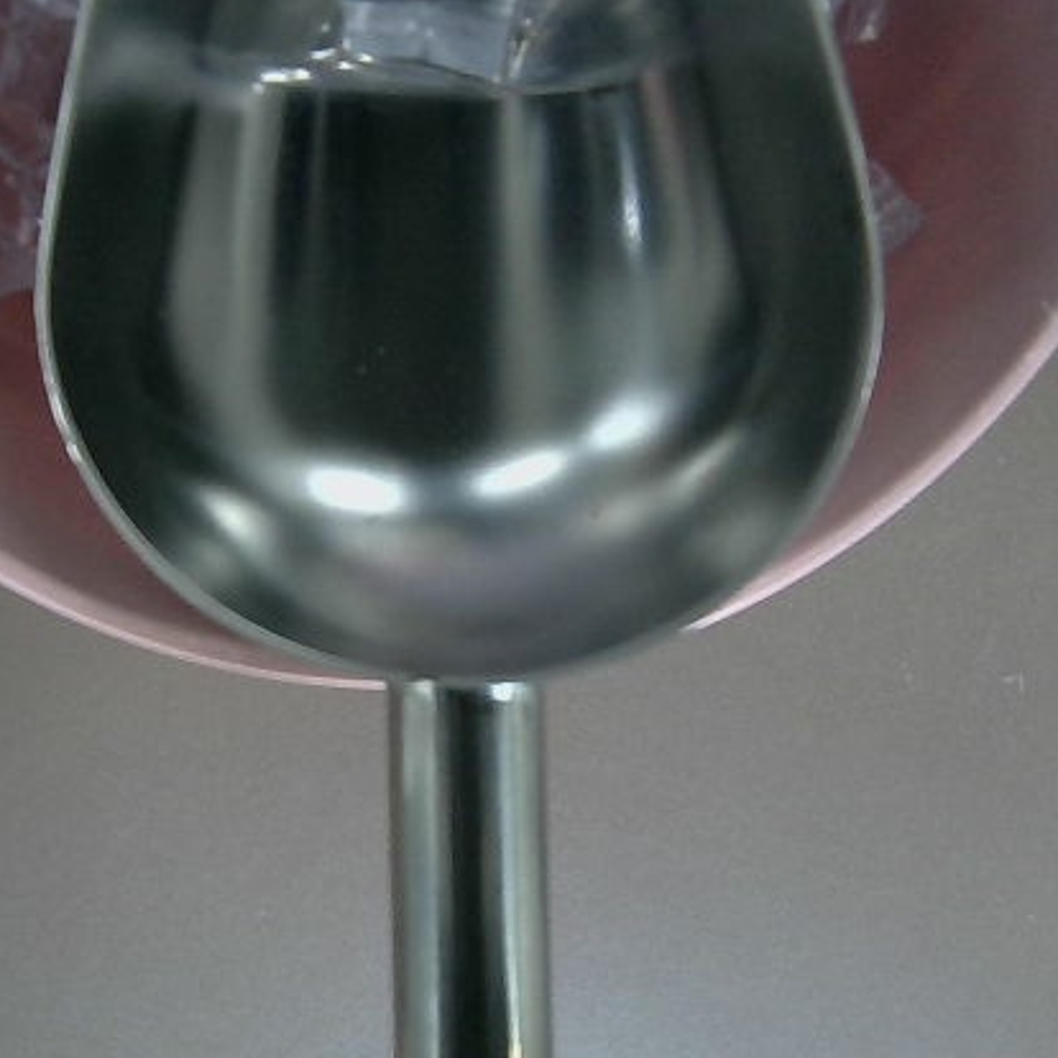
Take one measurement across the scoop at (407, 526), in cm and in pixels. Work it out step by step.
Actual size ≈ 7.4 cm
Endpoints: (121, 526), (796, 526)
Size in the image = 796 - 121 = 675 px
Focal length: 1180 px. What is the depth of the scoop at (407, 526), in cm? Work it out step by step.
Distance = focal length * actual size / size in the image = 1180 * 7.4 / 675 = 12.9 cm
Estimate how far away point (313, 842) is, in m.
0.269
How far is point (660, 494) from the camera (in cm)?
13.4
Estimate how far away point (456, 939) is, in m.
0.112
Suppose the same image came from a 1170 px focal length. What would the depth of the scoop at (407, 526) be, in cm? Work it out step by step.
Distance = focal length * actual size / size in the image = 1170 * 7.4 / 675 = 12.8 cm
